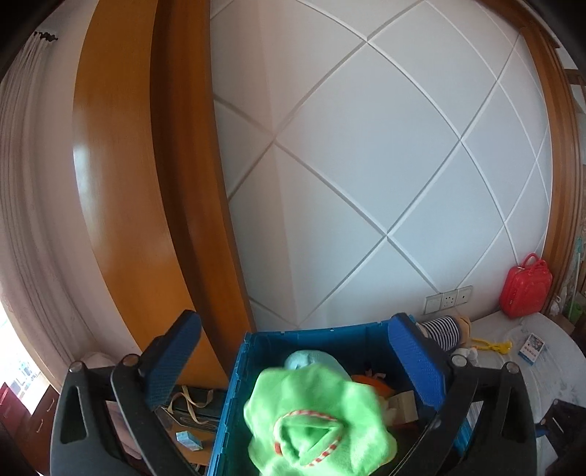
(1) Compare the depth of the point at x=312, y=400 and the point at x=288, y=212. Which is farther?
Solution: the point at x=288, y=212
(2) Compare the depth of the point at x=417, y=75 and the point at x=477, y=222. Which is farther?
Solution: the point at x=477, y=222
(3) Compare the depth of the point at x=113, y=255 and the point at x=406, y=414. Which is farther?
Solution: the point at x=113, y=255
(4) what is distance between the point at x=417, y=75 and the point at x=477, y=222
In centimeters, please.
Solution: 52.5cm
